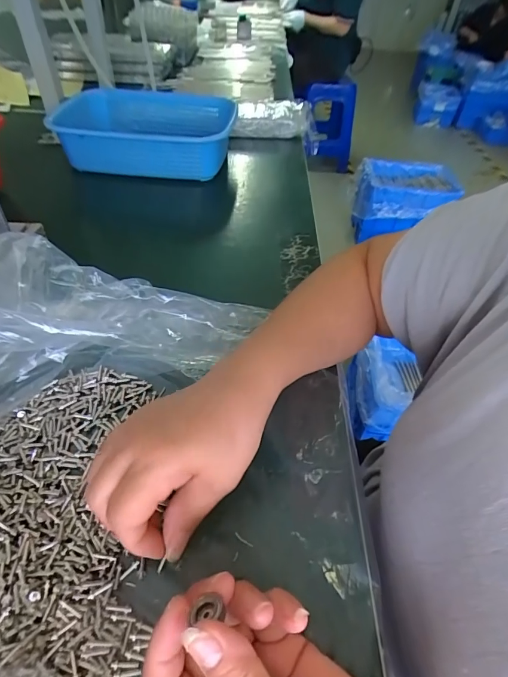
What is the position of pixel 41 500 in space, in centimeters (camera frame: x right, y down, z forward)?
(-14.9, 11.4, 26.9)

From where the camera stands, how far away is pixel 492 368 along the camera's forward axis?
0.22 metres

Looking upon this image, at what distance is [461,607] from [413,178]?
179.3 centimetres

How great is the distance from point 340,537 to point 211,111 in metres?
0.72

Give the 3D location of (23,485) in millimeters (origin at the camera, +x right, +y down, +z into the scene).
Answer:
(-165, 105, 275)

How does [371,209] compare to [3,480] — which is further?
[371,209]

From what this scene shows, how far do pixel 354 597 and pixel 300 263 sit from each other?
0.35 m

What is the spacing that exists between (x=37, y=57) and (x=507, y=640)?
0.93 metres

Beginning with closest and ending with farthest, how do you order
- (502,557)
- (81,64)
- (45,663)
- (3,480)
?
(502,557) → (45,663) → (3,480) → (81,64)

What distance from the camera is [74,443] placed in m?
0.31

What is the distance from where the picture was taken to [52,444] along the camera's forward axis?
303 millimetres

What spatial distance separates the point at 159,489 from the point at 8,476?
5.39 inches

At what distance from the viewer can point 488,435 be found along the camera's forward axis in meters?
0.20

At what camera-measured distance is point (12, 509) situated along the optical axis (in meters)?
0.26

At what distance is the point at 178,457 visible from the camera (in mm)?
219

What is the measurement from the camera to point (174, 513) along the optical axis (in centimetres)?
24.1

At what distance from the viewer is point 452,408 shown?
22.9 cm

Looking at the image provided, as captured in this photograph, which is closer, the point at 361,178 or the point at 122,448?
the point at 122,448

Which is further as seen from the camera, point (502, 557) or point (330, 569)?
point (330, 569)

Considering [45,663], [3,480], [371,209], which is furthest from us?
[371,209]

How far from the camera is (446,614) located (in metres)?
0.20

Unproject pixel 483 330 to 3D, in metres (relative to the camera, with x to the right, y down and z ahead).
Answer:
(0.143, -0.005, 0.240)

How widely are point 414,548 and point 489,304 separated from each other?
15.4 centimetres
